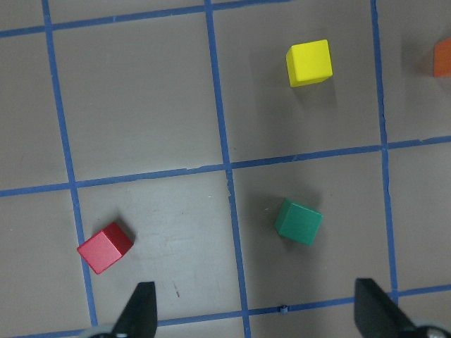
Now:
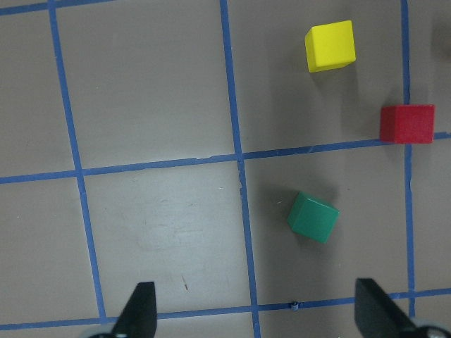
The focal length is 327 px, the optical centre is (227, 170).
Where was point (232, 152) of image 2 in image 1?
[221, 162]
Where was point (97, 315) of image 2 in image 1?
[89, 325]
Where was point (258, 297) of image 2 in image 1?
[249, 302]
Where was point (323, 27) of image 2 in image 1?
[301, 46]
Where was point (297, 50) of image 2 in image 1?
[279, 66]
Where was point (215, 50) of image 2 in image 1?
[203, 67]
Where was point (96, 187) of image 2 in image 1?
[89, 199]
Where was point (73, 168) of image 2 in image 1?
[67, 181]
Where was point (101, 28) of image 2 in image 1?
[94, 47]
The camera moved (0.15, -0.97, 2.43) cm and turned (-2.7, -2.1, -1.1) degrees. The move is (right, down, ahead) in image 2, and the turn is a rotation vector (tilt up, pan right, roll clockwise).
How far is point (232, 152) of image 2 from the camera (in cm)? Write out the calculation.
Same point in image 1: (221, 162)
Lens distortion: small
Corrected for the turn = (221, 162) rotated by (2.7, 2.1, 1.1) degrees = (233, 147)
Disparity in y = 147 - 152 = -5 px, too small to triangulate
Depth by eye ~ 47.4 cm
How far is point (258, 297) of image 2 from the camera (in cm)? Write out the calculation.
Same point in image 1: (249, 302)
Lens distortion: small
Corrected for the turn = (249, 302) rotated by (2.7, 2.1, 1.1) degrees = (258, 285)
Disparity in y = 285 - 297 = -12 px
Pixels from centre = 285 - 170 = 115 px
Depth = (focal length * move down - pixels from centre * move ahead) / disparity = (327 * (-0.97) - 115 * 2.43) / (-12) = (-317.19 - 279.45) / (-12) = -596.64 / (-12) = 49.7 cm
